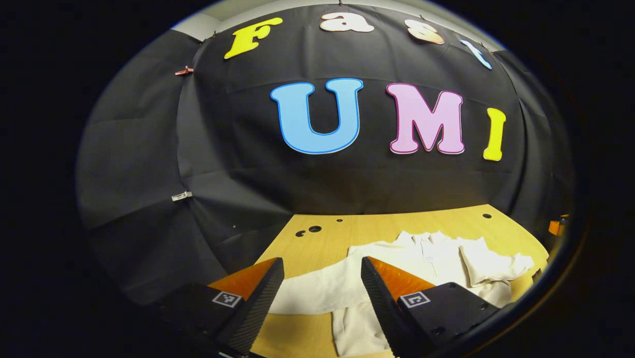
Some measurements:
(1) As seen in the photo, which lies farther from the camera: the cream short-sleeved garment at (432, 257) or the wooden table at (313, 244)?
Solution: Probably the wooden table.
(2) Which lies at a shorter distance from the camera: point (286, 276) or point (202, 250)?
Solution: It's point (286, 276).
(3) distance from camera to point (192, 219)?
Solution: It's roughly 52.6 cm from the lens.
(4) Tell me the distance from the viewpoint to point (356, 214).
Solution: Roughly 68.5 cm.
(5) Work out how far point (213, 266) is from the camera's viewpoint.
Solution: 53.7 cm, roughly.
